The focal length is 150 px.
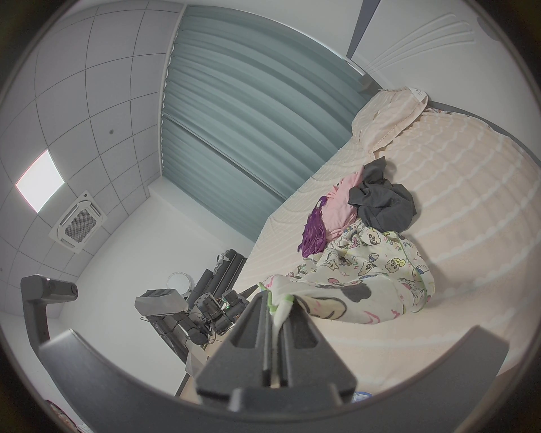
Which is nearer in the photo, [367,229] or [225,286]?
[367,229]

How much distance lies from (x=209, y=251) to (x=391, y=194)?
11.105 feet

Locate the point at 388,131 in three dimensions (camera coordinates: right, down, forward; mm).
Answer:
(549, -395, 493)

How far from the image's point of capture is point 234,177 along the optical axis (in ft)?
7.261

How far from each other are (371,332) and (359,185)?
436 millimetres

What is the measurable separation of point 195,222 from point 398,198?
10.705ft

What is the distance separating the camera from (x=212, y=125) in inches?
66.85

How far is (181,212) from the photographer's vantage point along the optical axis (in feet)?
9.394

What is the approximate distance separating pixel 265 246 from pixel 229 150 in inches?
56.13

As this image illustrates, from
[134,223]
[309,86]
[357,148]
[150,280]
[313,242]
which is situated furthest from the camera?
[134,223]

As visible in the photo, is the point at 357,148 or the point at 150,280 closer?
the point at 357,148

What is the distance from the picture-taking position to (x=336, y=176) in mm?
885

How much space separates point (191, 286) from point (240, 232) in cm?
157.7

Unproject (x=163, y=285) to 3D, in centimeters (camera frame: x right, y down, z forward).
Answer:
(-210.3, 136.1, 234.0)

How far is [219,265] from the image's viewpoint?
9.163 ft

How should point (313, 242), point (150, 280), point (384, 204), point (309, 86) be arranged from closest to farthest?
point (384, 204) → point (313, 242) → point (309, 86) → point (150, 280)

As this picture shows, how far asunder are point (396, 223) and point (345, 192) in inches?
9.37

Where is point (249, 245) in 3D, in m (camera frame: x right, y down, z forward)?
(-0.456, 0.646, 3.282)

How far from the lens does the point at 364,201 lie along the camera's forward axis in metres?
0.383

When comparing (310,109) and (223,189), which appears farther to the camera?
(223,189)

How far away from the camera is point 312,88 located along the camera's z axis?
3.633 feet

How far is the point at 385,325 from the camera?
20.3 centimetres

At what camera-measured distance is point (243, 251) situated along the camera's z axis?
10.327ft
